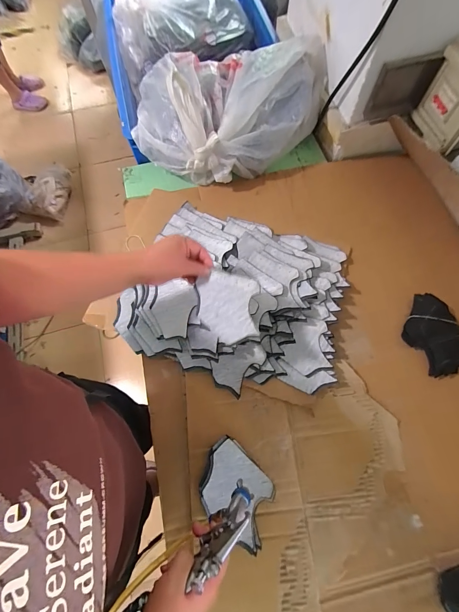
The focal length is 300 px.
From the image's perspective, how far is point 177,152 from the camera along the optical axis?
0.678 m

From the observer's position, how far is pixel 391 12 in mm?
504

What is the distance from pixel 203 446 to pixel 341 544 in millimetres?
256

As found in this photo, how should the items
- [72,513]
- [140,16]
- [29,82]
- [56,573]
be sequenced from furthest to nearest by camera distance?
[29,82] → [140,16] → [72,513] → [56,573]

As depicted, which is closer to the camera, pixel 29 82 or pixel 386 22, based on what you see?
pixel 386 22

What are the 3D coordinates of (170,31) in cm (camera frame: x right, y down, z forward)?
(-16.7, -77.1, 84.3)

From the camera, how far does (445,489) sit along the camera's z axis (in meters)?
0.476

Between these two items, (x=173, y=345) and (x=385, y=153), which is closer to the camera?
(x=173, y=345)

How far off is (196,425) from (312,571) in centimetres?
27.4

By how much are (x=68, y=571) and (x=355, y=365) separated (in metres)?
0.508

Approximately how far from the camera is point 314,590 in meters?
0.442

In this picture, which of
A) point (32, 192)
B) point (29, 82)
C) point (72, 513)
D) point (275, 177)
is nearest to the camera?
point (72, 513)

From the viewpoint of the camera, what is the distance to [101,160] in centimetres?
174.7

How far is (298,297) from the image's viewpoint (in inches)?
22.33

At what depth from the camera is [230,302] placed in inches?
18.84

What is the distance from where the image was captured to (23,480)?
21.0cm

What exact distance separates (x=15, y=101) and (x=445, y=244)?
8.310 feet

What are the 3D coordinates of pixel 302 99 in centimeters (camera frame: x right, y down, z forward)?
(16.2, -45.8, 66.6)

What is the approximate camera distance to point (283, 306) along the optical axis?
54.9cm

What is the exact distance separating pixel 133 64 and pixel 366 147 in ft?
2.428

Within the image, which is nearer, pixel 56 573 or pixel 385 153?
pixel 56 573

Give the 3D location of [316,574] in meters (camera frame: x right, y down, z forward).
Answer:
(0.129, 0.401, 0.449)

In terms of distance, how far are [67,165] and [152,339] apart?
166.1 centimetres
